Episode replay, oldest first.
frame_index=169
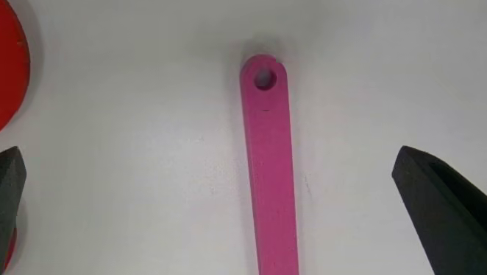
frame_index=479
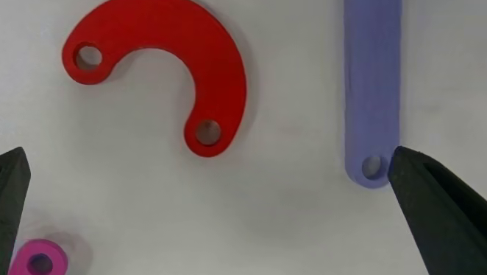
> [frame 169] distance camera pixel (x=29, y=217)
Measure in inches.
7.9 inches
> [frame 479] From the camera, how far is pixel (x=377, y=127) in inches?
7.2 inches
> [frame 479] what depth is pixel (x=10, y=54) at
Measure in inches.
6.5 inches
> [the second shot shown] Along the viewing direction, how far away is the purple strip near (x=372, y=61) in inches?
7.0 inches
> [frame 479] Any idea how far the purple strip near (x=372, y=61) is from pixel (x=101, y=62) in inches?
3.8 inches
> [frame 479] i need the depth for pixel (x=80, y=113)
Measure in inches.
6.8 inches
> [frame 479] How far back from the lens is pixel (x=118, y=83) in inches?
6.8 inches
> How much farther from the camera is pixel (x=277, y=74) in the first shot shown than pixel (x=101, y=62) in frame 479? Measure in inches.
1.1 inches
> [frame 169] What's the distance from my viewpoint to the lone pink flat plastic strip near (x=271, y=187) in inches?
8.3 inches
